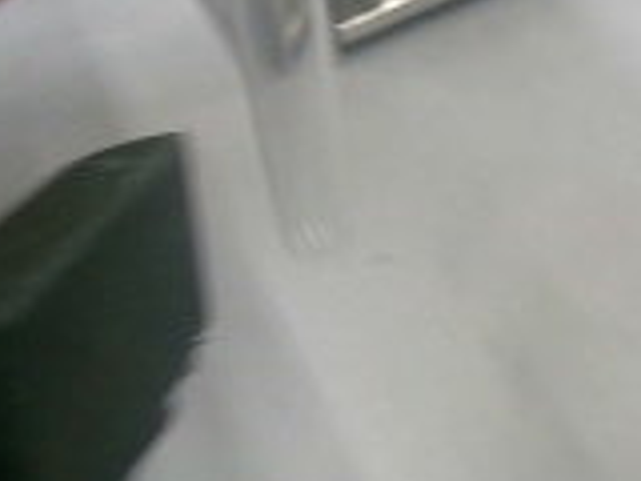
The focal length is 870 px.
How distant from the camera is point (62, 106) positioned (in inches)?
11.75

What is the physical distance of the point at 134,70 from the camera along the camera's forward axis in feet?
0.996

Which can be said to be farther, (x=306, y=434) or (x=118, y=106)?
(x=118, y=106)

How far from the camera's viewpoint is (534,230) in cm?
21.6

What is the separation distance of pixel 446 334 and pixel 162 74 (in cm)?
14.6

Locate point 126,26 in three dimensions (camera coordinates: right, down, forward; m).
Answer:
(-0.066, -0.076, 0.322)

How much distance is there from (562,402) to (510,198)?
0.205 ft

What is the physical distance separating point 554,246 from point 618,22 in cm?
9.5

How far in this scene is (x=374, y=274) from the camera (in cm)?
22.0

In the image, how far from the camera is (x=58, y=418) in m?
0.076

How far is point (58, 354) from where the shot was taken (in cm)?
7.6

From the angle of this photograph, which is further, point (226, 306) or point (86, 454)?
point (226, 306)

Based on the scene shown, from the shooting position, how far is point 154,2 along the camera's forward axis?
32.9cm

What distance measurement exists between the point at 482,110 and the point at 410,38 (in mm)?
45

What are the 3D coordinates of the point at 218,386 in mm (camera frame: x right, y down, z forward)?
(-22, 33, 210)

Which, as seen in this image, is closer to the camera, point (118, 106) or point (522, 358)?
point (522, 358)

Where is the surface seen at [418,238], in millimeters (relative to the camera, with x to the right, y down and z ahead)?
(26, -1, 225)

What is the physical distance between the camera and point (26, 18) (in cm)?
34.0

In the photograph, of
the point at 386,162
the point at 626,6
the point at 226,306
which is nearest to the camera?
the point at 226,306

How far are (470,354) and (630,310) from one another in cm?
3.8

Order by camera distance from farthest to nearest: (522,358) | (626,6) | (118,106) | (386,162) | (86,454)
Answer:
(118,106) > (626,6) > (386,162) > (522,358) > (86,454)

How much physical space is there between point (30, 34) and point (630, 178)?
0.222 meters

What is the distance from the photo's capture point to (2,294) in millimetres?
73
